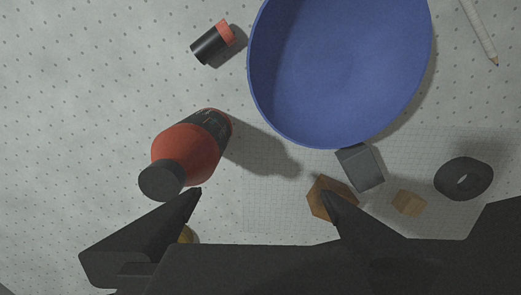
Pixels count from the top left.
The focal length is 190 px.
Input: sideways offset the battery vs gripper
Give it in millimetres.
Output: left by 54 mm
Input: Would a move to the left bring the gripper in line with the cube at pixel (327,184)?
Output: nope
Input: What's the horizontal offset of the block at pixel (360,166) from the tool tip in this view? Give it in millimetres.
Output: right by 133 mm
